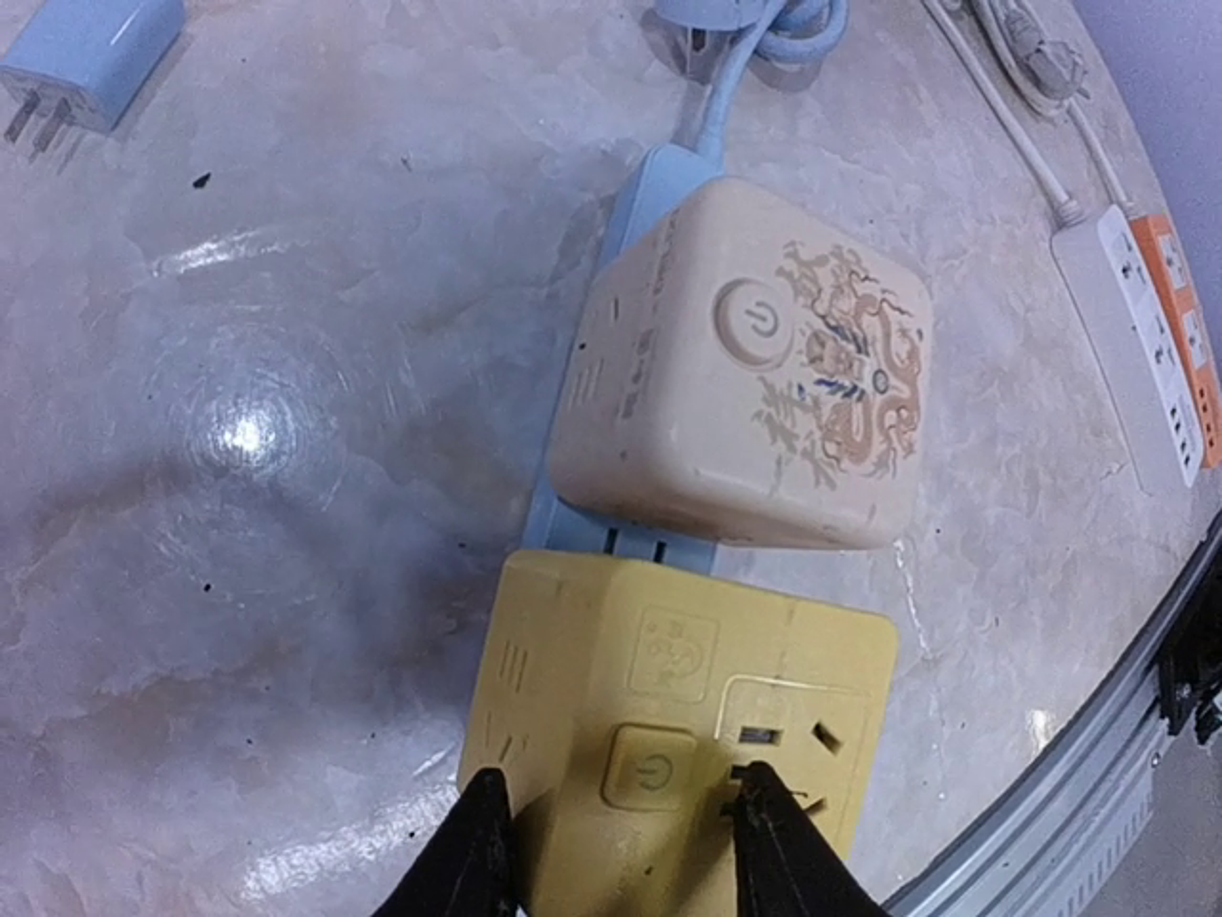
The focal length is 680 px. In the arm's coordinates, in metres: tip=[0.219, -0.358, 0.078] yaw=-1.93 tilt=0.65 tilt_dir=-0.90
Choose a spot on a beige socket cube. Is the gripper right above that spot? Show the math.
Beige socket cube: pixel (745, 392)
Spot straight below the gripper: (620, 793)
Error right in the image: about 0.020 m
Error up in the image: about 0.061 m
Image right, in the arm's axes = (cos(yaw), sin(yaw)) = (cos(-1.93), sin(-1.93)) = (-0.352, -0.936)
Image up, in the arm's axes = (-sin(yaw), cos(yaw)) = (0.936, -0.352)
Move = error right * image right + error up * image up = 0.020 * (-0.352, -0.936) + 0.061 * (0.936, -0.352) = (0.050, -0.040) m
Target = tip + move = (0.219, -0.358) + (0.050, -0.040) = (0.269, -0.398) m
Length of the move = sqrt(0.050^2 + (-0.040)^2) = 0.064 m
Lined up (within 0.02 m)? 0.064 >= 0.02, so no
